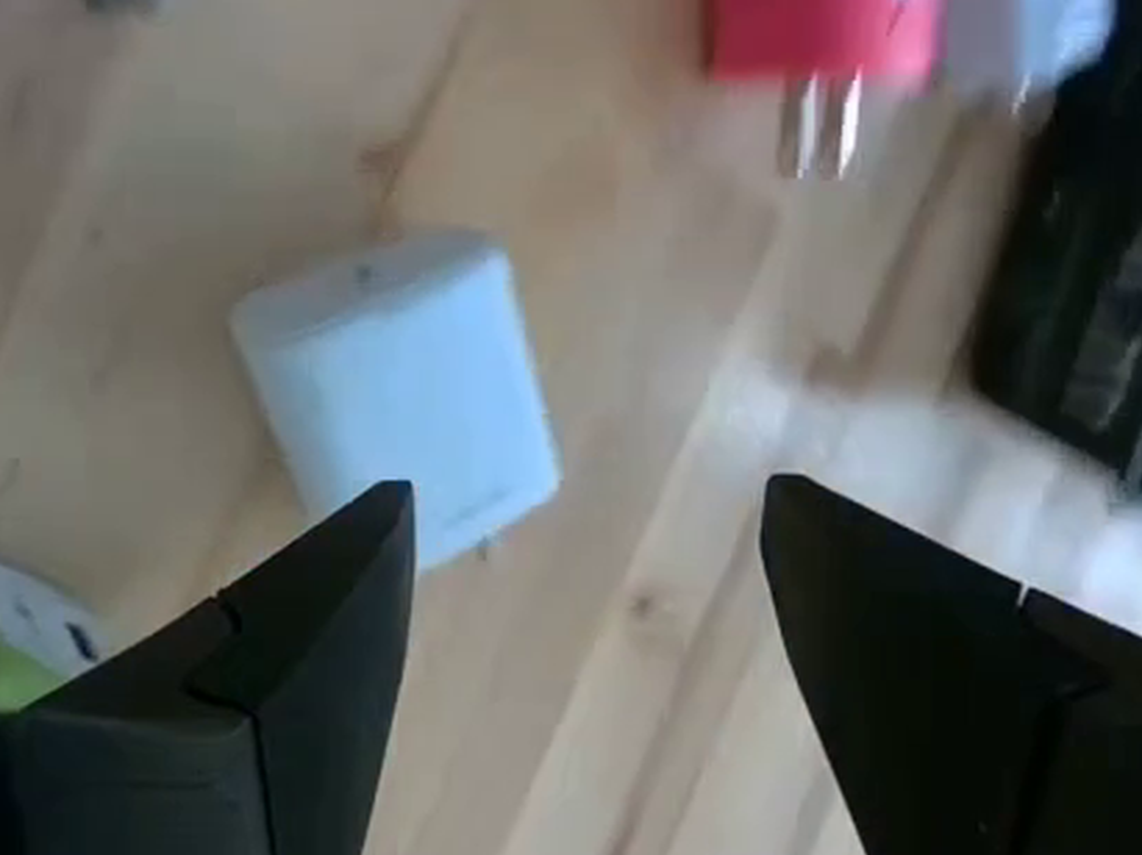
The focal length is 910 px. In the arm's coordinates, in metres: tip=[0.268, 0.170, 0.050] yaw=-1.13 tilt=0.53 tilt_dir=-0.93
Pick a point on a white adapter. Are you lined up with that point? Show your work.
White adapter: pixel (384, 348)
Spot straight below the gripper: (480, 447)
Offset right in the picture ~ -0.015 m
Offset up in the picture ~ 0.017 m
Picture right, in the arm's axes = (cos(yaw), sin(yaw)) = (cos(-1.13), sin(-1.13)) = (0.427, -0.904)
Picture up, in the arm's axes = (-sin(yaw), cos(yaw)) = (0.904, 0.427)
Move = offset right * picture right + offset up * picture up = -0.015 * (0.427, -0.904) + 0.017 * (0.904, 0.427) = (0.009, 0.021) m
Target = tip + move = (0.268, 0.170) + (0.009, 0.021) = (0.277, 0.191) m
Distance to move = sqrt(0.009**2 + 0.021**2) = 0.023 m
Lined up (within 0.02 m)? 0.023 >= 0.02, so no
